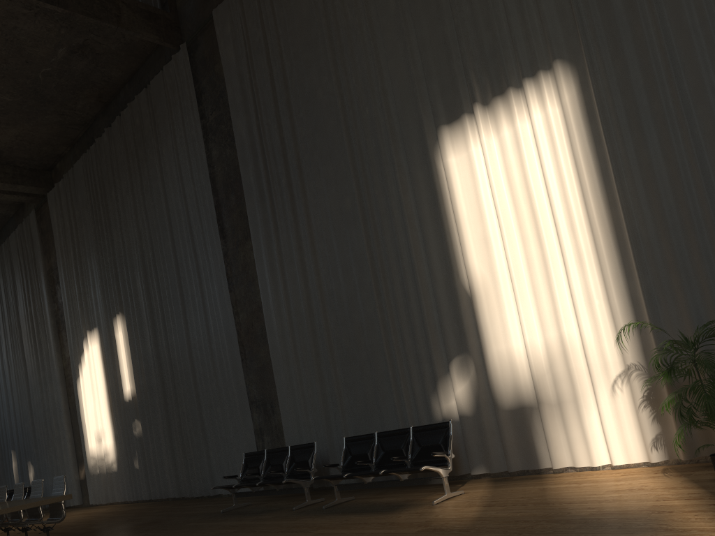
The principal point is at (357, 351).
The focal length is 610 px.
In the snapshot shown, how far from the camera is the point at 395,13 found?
818cm

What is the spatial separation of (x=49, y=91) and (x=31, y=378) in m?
9.01

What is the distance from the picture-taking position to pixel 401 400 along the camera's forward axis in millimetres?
8512

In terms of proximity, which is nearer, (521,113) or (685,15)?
(685,15)

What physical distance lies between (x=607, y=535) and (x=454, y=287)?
420 centimetres

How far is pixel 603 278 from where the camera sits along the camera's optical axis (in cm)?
643

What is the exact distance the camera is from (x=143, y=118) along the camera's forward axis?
513 inches

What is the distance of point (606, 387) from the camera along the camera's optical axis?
6484mm

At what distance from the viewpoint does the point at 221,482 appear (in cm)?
1169

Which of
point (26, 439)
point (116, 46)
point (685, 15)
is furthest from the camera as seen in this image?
point (26, 439)

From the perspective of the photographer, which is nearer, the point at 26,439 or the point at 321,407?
the point at 321,407

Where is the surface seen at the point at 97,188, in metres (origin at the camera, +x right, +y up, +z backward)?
(-6.28, 3.93, -14.81)

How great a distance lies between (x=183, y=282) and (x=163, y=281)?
2.72 feet

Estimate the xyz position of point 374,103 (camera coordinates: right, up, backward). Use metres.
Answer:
(0.24, 3.42, -8.49)

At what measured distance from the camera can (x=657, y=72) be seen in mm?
5948

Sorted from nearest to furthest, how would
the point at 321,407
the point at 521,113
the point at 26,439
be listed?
the point at 521,113 → the point at 321,407 → the point at 26,439

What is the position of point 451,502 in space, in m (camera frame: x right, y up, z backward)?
(0.99, -1.60, -6.47)

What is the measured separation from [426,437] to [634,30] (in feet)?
15.7

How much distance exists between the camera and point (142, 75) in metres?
13.3

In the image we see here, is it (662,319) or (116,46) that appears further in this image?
(116,46)

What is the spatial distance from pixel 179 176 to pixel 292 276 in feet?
13.0

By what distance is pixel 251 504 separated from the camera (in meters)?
9.79

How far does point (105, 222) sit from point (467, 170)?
1024 cm
